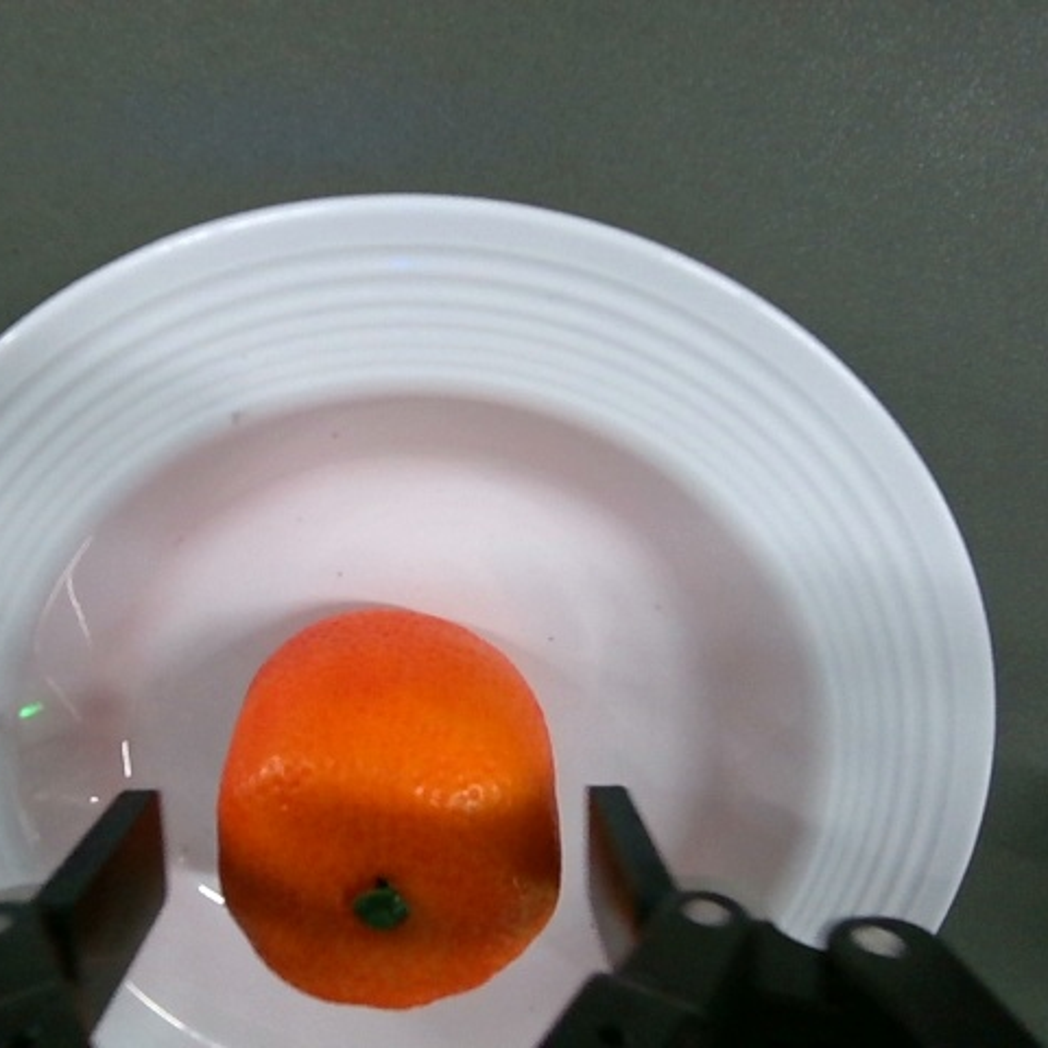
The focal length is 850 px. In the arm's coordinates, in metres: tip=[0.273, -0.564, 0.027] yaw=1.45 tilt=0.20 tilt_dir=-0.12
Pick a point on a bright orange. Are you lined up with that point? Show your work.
Bright orange: pixel (387, 839)
Where the gripper would land: (377, 853)
Offset right in the image ≈ 0.004 m
Offset up in the image ≈ 0.023 m
Image right, in the arm's axes = (cos(yaw), sin(yaw)) = (cos(1.45), sin(1.45)) = (0.121, 0.993)
Image up, in the arm's axes = (-sin(yaw), cos(yaw)) = (-0.993, 0.121)
Move = offset right × image right + offset up × image up = 0.004 × (0.121, 0.993) + 0.023 × (-0.993, 0.121) = (-0.022, 0.007) m
Target = tip + move = (0.273, -0.564) + (-0.022, 0.007) = (0.251, -0.557) m
Distance to move = √((-0.022)² + 0.007²) = 0.023 m
Lined up (within 0.02 m)? 0.023 ≥ 0.02, so no
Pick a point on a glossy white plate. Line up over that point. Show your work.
Glossy white plate: pixel (817, 546)
Where the gripper would land: (377, 853)
Offset right in the image ≈ 0.080 m
Offset up in the image ≈ 0.059 m
Image right, in the arm's axes = (cos(yaw), sin(yaw)) = (cos(1.45), sin(1.45)) = (0.121, 0.993)
Image up, in the arm's axes = (-sin(yaw), cos(yaw)) = (-0.993, 0.121)
Move = offset right × image right + offset up × image up = 0.080 × (0.121, 0.993) + 0.059 × (-0.993, 0.121) = (-0.049, 0.087) m
Target = tip + move = (0.273, -0.564) + (-0.049, 0.087) = (0.224, -0.477) m
Distance to move = √((-0.049)² + 0.087²) = 0.100 m
Already lined up (within 0.02 m)? 0.100 ≥ 0.02, so no
